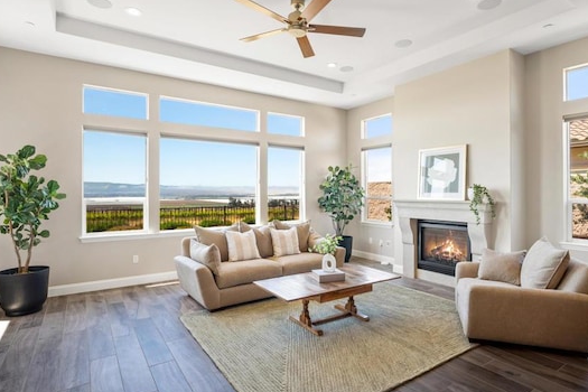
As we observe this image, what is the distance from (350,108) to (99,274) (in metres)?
5.58

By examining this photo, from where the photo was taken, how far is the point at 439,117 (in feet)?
16.3

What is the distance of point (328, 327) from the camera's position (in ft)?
11.3

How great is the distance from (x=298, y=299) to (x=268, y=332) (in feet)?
1.92

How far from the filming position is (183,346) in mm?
3136

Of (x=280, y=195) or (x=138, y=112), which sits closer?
(x=138, y=112)

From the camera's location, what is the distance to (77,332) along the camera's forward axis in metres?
3.53

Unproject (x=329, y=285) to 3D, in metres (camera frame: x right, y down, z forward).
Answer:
(0.38, 0.92, 3.45)

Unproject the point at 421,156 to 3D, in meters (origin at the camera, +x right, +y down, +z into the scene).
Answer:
(2.07, -0.64, 5.22)

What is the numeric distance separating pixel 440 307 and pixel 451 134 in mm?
2501

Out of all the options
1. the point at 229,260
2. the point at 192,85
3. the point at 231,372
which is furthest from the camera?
the point at 192,85

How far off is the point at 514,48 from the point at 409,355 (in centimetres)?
399

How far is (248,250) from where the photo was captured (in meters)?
4.63

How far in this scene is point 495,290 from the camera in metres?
2.83

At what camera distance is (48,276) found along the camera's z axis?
4360mm

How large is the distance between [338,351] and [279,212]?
3.93 metres

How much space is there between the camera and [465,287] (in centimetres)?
321

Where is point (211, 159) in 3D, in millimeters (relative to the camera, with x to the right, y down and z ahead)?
(-1447, -649, 5998)

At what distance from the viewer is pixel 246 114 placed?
20.6 ft

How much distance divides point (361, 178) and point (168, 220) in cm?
388

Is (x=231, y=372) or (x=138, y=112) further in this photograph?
(x=138, y=112)

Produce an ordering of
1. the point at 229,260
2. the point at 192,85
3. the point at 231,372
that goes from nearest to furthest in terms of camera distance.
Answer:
the point at 231,372 → the point at 229,260 → the point at 192,85
